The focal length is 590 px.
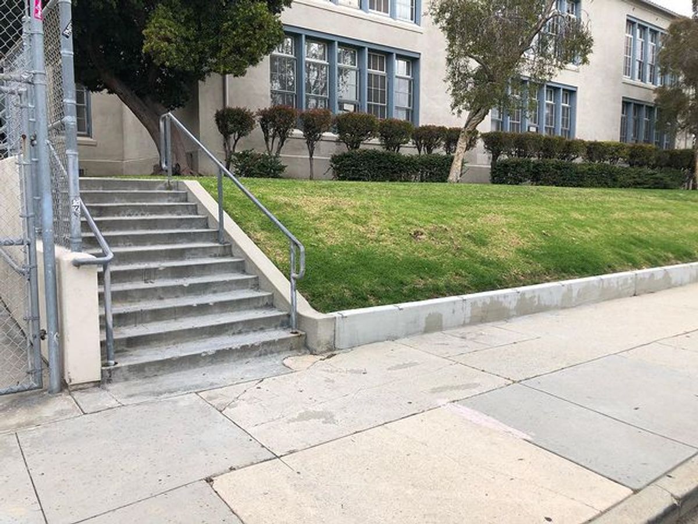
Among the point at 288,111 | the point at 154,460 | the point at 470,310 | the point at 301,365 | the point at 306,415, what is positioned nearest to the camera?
the point at 154,460

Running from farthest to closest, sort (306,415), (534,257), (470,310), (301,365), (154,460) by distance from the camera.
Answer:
(534,257) → (470,310) → (301,365) → (306,415) → (154,460)

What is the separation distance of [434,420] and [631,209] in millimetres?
11220

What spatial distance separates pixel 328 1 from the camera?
17.1 m

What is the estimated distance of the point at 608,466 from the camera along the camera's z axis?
378 centimetres

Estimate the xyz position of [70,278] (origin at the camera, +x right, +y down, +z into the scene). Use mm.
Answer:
(-2201, 126, 4676)

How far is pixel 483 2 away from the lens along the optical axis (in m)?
14.3

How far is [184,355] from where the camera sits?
17.3 feet

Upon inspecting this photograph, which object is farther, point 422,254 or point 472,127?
point 472,127

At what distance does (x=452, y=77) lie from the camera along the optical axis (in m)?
15.9

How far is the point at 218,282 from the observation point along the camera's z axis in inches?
255

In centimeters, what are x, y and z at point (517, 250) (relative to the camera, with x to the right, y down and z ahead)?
(258, -18, 906)

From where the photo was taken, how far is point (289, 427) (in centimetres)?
421

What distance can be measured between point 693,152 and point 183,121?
72.0 feet

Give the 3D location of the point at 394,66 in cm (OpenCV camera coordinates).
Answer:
(145, -622, 1878)

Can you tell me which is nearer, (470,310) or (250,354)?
(250,354)

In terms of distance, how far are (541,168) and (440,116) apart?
3839 mm

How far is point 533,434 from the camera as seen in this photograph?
4219mm

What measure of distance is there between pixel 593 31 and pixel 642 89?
491 centimetres

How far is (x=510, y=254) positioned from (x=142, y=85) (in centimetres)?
941

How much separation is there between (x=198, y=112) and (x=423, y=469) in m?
13.0

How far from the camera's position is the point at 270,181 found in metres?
10.8

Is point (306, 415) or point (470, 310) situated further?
point (470, 310)
